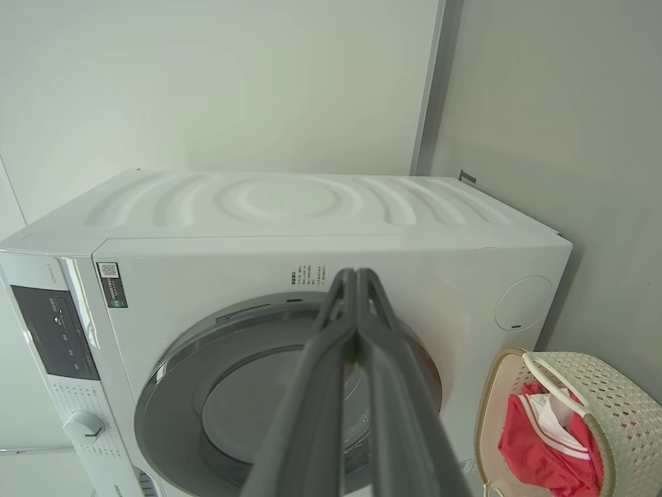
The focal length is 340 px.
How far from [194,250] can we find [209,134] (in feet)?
1.433

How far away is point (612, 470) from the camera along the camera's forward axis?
0.274 meters

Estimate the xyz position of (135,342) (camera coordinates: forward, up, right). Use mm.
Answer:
(361, -99, -205)

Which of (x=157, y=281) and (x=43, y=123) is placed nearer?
(x=157, y=281)

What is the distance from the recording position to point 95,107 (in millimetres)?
637

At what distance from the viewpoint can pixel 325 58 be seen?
0.675 meters

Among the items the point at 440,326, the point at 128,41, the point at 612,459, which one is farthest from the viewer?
the point at 128,41

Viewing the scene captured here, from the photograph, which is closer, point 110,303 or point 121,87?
point 110,303

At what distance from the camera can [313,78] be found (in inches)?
26.78

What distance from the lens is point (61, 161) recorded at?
670 mm

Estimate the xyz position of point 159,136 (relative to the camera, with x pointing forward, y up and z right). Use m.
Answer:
(0.671, 0.219, -0.335)

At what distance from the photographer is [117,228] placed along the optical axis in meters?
0.358

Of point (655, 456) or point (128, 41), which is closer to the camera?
point (655, 456)

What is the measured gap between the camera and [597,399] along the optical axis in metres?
0.319

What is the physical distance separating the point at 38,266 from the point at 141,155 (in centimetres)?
42.3

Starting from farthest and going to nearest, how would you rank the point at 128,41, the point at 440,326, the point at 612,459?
the point at 128,41, the point at 440,326, the point at 612,459

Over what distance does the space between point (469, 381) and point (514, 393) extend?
0.201 ft

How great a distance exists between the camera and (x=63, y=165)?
67.2 centimetres

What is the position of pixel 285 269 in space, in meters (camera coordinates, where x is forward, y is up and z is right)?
(0.347, -0.021, -0.047)

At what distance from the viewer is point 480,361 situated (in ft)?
1.445

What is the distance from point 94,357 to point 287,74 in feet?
1.878

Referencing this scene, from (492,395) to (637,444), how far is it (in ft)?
0.492
